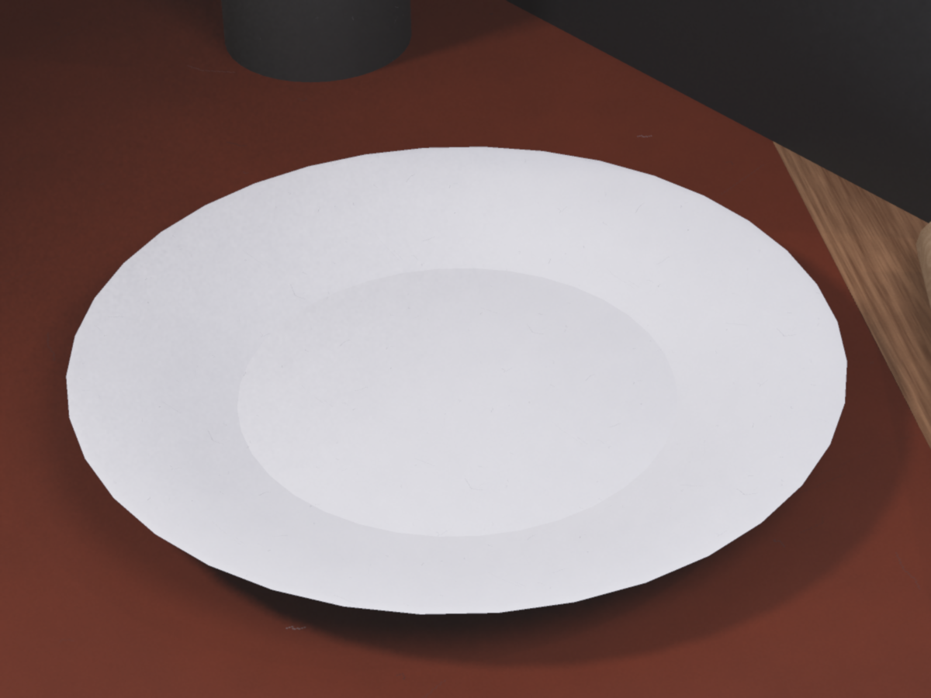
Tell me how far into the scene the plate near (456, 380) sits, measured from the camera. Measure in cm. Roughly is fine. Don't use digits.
seventy-three centimetres
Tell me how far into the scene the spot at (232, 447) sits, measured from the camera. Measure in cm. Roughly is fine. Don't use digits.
seventy centimetres
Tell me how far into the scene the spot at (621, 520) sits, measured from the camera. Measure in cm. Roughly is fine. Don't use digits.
sixty-seven centimetres
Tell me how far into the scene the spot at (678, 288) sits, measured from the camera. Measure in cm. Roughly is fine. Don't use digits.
seventy-six centimetres
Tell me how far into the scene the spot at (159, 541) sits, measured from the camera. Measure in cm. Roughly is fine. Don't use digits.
sixty-eight centimetres
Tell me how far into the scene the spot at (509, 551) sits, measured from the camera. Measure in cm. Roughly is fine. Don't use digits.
sixty-six centimetres
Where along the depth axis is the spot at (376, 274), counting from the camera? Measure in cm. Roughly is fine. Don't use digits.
seventy-eight centimetres
